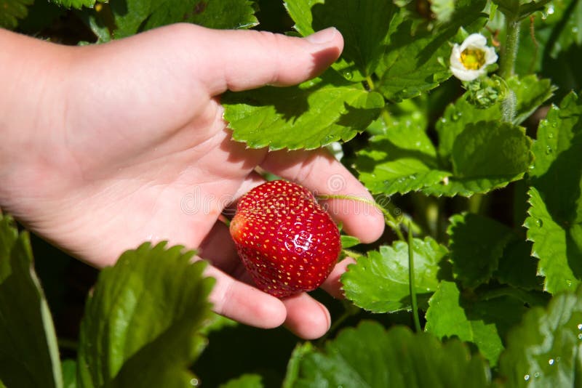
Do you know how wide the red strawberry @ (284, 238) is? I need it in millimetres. The red strawberry @ (284, 238): about 35 mm.
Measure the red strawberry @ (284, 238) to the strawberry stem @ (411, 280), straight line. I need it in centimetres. About 4.8 cm.
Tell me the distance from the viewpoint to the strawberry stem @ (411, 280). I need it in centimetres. 32.4 cm, roughly.
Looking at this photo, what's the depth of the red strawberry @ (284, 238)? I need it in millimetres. Somewhere near 325 mm.
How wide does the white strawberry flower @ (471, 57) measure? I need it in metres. Around 0.017 m across.
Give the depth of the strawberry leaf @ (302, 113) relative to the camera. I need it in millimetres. Maybe 332 mm.
